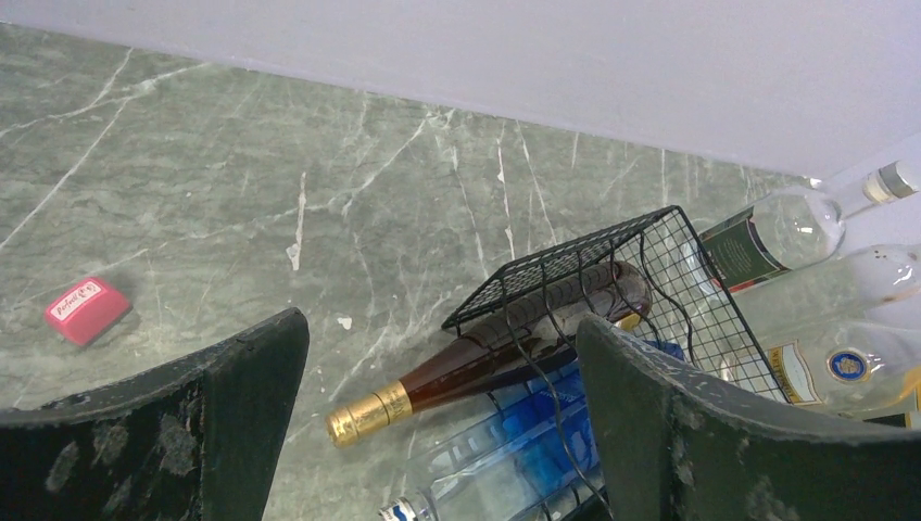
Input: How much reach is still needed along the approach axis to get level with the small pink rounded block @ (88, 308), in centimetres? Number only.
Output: 9.2
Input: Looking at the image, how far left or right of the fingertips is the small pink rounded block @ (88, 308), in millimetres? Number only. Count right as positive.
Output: -247
